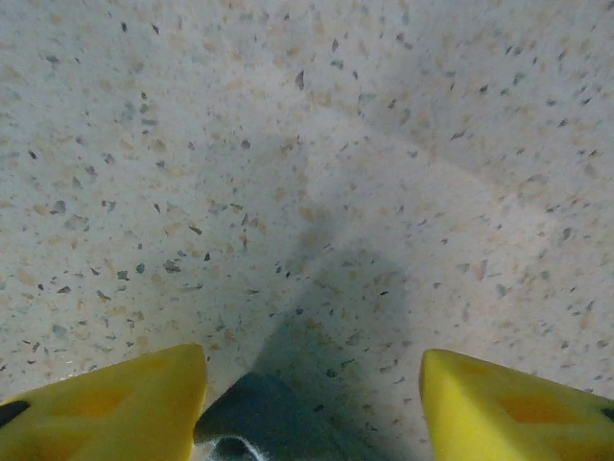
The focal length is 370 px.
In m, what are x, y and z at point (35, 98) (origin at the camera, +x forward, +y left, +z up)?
(0.086, 0.064, 0.031)

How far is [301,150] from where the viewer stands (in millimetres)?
97

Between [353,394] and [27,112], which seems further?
[353,394]

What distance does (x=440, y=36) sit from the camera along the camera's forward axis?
0.097 meters

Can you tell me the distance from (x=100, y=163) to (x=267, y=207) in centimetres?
4.2

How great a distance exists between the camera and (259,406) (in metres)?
0.084

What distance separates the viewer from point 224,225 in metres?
0.097

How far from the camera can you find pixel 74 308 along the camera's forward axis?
9.4 cm

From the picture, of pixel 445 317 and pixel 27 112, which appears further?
pixel 445 317

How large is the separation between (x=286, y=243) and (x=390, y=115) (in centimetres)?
4.4

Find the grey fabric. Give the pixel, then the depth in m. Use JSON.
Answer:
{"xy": [259, 418], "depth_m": 0.081}

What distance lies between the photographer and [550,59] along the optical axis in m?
0.102

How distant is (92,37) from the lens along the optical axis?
3.40 inches

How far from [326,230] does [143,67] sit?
0.198 feet

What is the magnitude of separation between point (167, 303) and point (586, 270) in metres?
0.124

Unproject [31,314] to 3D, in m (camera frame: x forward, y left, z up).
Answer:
(0.093, 0.070, -0.021)

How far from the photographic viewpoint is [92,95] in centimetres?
8.8
